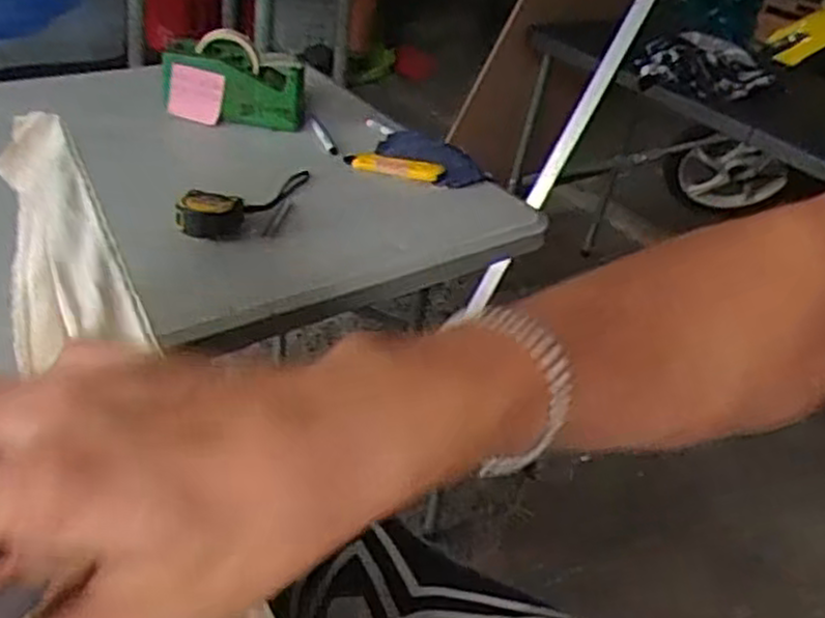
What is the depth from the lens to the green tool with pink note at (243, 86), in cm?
119.5
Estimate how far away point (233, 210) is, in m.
0.969
